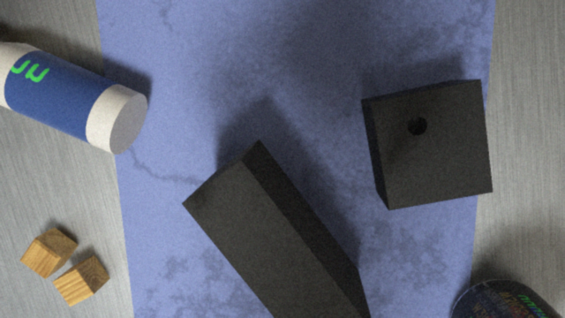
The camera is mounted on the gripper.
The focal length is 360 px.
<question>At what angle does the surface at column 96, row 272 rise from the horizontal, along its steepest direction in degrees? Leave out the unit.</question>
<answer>90</answer>
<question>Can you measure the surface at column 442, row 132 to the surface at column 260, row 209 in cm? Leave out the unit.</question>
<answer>11.0</answer>
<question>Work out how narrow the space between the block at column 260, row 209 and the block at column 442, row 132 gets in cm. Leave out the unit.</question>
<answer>4.4</answer>
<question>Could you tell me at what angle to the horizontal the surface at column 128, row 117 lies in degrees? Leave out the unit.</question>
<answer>90</answer>
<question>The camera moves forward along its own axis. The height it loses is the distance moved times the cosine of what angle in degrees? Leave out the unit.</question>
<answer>12</answer>
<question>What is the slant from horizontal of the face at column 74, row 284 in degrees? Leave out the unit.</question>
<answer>0</answer>
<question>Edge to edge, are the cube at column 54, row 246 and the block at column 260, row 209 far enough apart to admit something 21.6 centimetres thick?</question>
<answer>No.</answer>
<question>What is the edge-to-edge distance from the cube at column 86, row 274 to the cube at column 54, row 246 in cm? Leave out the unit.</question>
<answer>0.5</answer>
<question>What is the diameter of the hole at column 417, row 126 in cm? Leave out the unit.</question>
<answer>1.1</answer>
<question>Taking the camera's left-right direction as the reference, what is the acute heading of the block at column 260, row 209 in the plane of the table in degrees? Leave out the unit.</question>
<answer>53</answer>
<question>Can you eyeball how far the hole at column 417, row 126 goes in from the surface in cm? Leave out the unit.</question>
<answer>1.4</answer>
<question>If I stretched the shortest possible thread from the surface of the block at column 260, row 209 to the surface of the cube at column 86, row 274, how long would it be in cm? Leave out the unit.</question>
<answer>11.8</answer>
